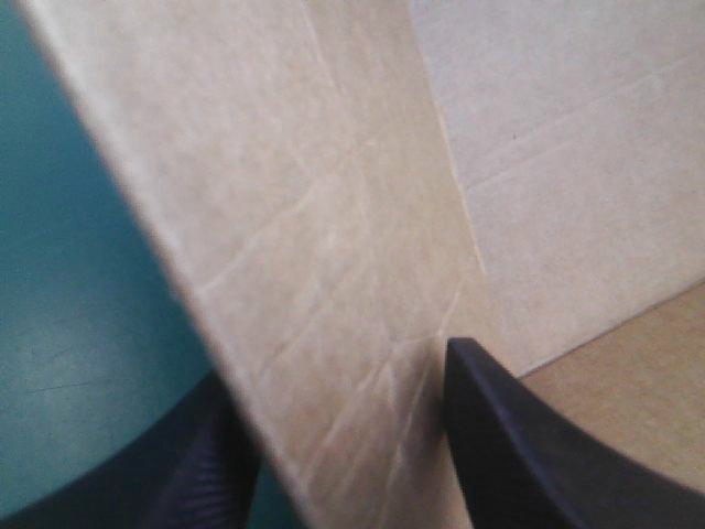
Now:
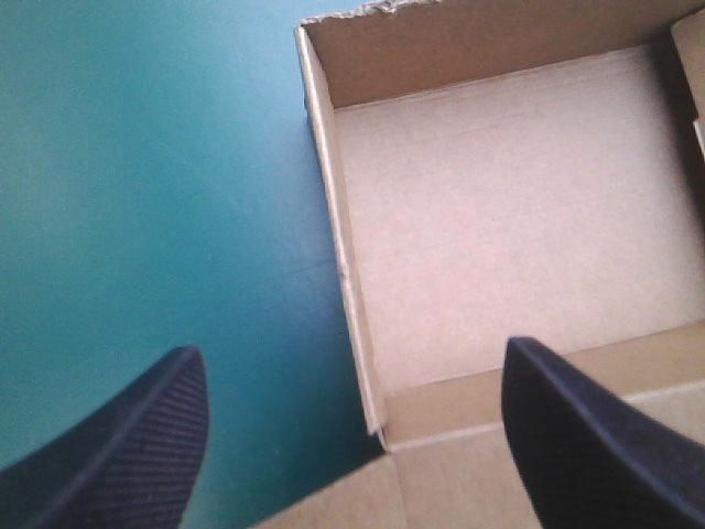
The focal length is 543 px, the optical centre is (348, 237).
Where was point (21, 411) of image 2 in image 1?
out of view
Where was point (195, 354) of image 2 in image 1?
on the gripper
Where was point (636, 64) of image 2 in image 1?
out of view
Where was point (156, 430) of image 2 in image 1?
on the gripper
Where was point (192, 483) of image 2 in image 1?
on the gripper
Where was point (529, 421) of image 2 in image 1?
on the gripper
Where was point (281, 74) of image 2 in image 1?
out of view
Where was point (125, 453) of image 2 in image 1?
on the gripper
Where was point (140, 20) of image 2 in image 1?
out of view
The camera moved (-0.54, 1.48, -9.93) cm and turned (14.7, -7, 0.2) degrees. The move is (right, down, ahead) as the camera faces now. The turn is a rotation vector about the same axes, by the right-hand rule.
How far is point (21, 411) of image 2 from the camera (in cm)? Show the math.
In image 1: out of view, so can't triangulate
Depth ≈ 31.8 cm
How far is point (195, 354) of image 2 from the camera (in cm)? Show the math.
In image 1: it moves with the camera, so can't triangulate
Depth ≈ 11.5 cm
